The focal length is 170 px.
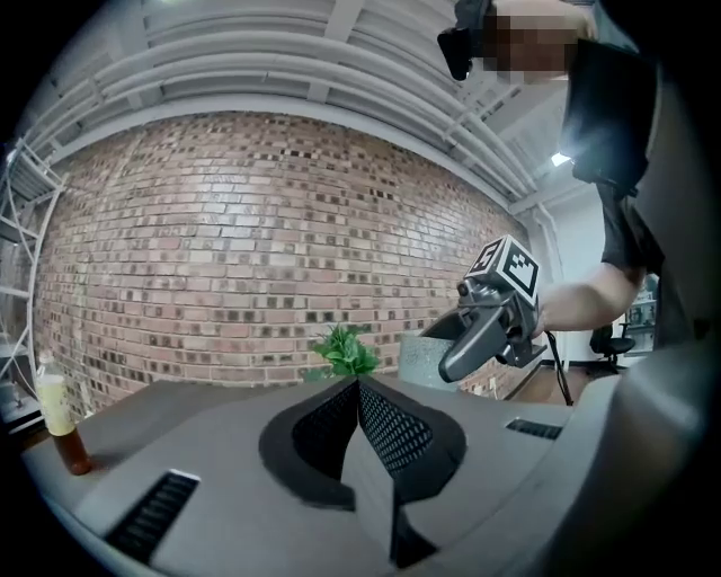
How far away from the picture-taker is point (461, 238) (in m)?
1.216

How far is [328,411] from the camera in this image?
7.3cm

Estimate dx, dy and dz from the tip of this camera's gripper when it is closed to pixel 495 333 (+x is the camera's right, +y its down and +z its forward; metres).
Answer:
(0.123, -0.008, 0.027)

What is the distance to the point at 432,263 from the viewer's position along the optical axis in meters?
1.032

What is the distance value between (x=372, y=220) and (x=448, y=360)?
88.7 cm

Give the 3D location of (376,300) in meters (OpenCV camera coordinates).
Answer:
(0.082, 0.068, 0.840)

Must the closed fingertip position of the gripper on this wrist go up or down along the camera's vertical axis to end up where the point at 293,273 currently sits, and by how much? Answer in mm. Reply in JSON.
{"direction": "up", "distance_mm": 111}

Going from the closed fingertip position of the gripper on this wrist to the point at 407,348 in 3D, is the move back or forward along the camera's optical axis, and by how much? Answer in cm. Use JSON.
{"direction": "forward", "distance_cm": 6.2}

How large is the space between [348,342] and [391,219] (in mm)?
774

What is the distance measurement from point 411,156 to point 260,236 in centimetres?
131.5

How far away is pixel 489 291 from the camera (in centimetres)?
17.4

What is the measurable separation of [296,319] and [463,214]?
5.041 ft

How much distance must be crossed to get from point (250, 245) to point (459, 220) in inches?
58.13

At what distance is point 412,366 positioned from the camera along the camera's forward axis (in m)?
0.162

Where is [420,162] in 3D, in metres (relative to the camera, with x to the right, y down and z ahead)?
(0.507, -1.042, 1.199)

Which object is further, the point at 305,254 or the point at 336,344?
the point at 305,254

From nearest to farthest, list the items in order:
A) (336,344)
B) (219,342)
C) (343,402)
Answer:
(343,402)
(336,344)
(219,342)

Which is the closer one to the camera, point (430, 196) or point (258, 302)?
point (258, 302)

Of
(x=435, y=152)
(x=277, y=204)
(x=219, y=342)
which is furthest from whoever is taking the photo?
(x=435, y=152)

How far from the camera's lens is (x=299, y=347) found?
0.669 m

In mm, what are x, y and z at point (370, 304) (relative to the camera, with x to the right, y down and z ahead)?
(47, 89, 823)

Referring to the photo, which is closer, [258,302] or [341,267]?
[258,302]

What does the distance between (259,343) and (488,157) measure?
245.9cm

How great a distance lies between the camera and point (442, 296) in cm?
102.5

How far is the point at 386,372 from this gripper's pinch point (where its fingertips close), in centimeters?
80.4

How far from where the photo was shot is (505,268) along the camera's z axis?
148mm

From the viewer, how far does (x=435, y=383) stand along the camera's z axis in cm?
14.3
